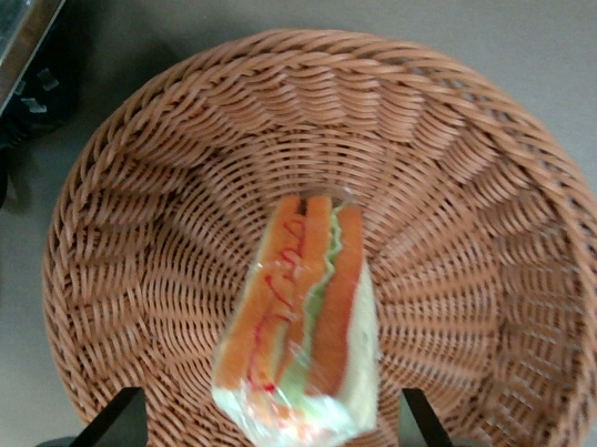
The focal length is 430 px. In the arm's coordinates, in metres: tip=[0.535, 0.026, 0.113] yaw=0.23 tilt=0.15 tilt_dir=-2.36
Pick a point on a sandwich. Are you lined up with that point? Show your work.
Sandwich: pixel (299, 331)
Going straight down, the gripper lands at: (276, 395)
Offset right in the picture ~ 0.009 m
Offset up in the picture ~ 0.027 m
Picture right, in the arm's axes = (cos(yaw), sin(yaw)) = (cos(0.23), sin(0.23)) = (0.974, 0.228)
Picture up, in the arm's axes = (-sin(yaw), cos(yaw)) = (-0.228, 0.974)
Move = offset right * picture right + offset up * picture up = 0.009 * (0.974, 0.228) + 0.027 * (-0.228, 0.974) = (0.003, 0.028) m
Target = tip + move = (0.535, 0.026) + (0.003, 0.028) = (0.538, 0.054) m
Length of the move = sqrt(0.003**2 + 0.028**2) = 0.028 m
Lined up (within 0.02 m)? 0.028 >= 0.02, so no
